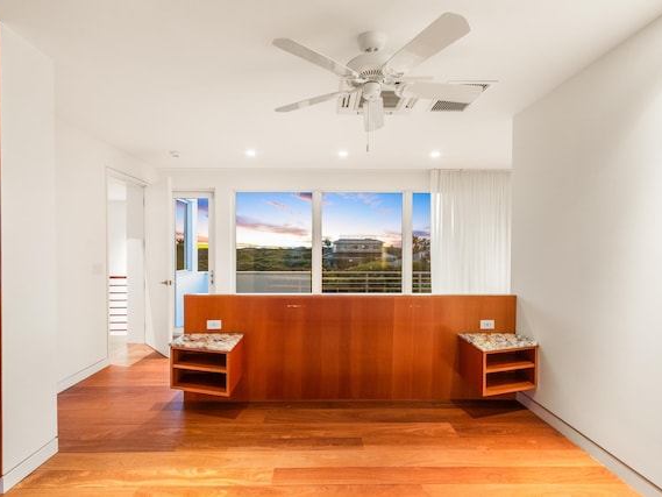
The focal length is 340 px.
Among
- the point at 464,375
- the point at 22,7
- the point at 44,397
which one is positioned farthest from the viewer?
the point at 464,375

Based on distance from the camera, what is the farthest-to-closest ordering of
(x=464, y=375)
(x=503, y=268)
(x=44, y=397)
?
(x=503, y=268)
(x=464, y=375)
(x=44, y=397)

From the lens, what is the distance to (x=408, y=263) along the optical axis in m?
5.02

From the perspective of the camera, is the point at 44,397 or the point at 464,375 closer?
the point at 44,397

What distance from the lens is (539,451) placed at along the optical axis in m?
2.12

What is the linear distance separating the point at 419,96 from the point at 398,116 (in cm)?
109

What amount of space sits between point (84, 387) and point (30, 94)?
2551 mm

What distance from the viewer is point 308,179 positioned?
4966mm

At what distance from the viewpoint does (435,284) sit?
15.9ft

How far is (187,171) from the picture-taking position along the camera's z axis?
4.93 meters

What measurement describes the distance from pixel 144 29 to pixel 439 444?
301cm

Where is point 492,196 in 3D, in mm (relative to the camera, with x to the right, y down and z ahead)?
(2371, -766, 4855)

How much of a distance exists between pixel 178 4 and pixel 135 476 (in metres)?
2.51

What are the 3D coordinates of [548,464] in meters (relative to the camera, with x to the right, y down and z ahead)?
(1.31, 1.30, 1.99)

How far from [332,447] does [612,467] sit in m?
1.65

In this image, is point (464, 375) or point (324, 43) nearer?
point (324, 43)

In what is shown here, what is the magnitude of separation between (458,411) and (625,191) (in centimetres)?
191

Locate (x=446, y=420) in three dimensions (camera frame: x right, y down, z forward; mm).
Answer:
(872, 1299, 2511)

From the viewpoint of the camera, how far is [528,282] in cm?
265

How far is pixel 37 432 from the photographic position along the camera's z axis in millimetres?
1993

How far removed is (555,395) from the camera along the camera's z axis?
237cm

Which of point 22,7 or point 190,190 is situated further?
point 190,190

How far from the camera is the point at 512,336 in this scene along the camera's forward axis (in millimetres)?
2694
